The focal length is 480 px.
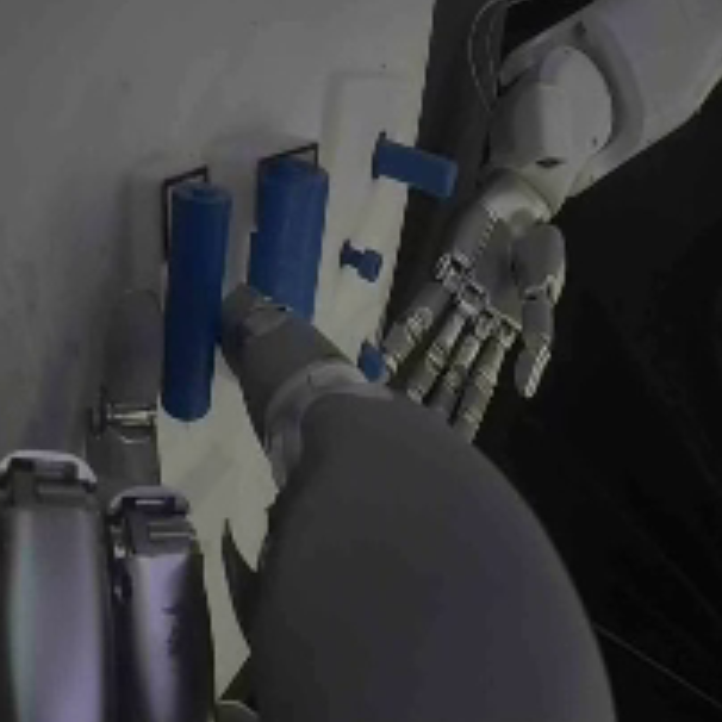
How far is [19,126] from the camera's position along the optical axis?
8.6 cm

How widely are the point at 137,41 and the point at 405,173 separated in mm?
166

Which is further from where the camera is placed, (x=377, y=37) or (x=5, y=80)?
(x=377, y=37)

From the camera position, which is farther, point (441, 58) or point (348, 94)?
point (441, 58)

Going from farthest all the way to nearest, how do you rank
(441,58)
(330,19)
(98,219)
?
(441,58)
(330,19)
(98,219)

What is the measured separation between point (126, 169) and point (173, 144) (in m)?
0.019

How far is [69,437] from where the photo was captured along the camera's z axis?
0.125 m

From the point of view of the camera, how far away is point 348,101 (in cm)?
23.7

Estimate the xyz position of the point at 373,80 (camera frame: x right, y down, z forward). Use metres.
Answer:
(0.012, -0.125, 0.260)

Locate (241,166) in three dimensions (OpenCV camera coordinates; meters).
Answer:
(-0.041, -0.058, 0.169)

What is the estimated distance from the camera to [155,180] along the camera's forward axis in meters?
0.132

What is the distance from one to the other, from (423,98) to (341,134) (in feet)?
0.489

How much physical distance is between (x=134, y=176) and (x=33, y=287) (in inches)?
1.56

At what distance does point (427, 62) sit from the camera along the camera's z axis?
34.5 centimetres

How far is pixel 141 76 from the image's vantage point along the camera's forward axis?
0.116 metres

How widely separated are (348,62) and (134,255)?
0.481 ft

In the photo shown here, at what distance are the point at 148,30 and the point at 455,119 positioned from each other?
1.372 ft

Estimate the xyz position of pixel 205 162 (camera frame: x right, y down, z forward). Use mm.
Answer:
(-49, -54, 152)

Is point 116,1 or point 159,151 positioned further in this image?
point 159,151

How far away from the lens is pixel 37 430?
0.372 ft

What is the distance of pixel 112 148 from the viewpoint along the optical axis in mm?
114

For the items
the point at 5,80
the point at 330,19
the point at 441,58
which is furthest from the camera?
the point at 441,58

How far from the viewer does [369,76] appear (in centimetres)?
25.4
